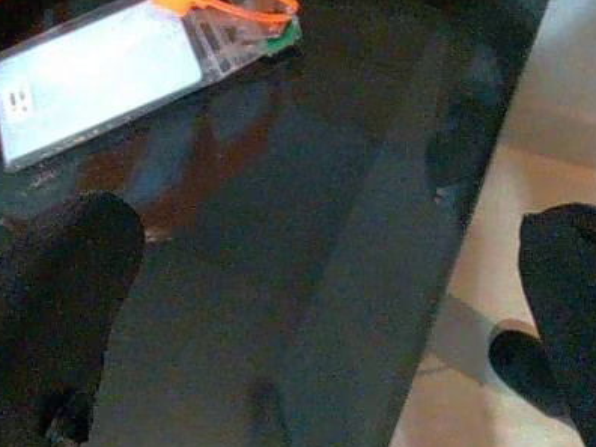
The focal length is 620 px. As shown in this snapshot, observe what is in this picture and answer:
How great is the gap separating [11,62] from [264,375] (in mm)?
168

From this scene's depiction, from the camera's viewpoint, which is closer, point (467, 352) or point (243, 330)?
point (243, 330)

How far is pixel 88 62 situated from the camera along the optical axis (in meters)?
0.240

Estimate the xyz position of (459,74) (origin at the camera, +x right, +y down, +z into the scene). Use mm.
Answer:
(58, -53, 219)

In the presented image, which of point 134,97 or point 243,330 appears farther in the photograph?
point 134,97

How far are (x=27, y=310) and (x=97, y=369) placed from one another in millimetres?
23

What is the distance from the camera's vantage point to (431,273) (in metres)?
0.190

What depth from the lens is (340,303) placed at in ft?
0.615

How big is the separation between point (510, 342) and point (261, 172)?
0.689 meters

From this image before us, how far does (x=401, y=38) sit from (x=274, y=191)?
0.077 meters

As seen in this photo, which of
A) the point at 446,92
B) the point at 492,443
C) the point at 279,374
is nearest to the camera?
the point at 279,374

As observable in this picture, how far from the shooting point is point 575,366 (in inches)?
3.44

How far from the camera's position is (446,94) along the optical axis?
0.708ft

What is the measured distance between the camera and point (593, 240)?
0.087 meters

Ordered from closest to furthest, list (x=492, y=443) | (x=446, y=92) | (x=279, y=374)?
(x=279, y=374) → (x=446, y=92) → (x=492, y=443)

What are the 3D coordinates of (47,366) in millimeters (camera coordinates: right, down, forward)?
(-29, 16, 71)

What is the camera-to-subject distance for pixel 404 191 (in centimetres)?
20.1

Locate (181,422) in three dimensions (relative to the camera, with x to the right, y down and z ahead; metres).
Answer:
(-0.033, 0.056, 0.177)

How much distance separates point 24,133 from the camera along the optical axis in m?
0.230

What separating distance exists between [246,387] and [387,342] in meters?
0.043

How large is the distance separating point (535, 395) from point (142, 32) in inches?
27.21

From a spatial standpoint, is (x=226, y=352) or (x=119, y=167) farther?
(x=119, y=167)

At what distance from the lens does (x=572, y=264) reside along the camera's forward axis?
90 mm
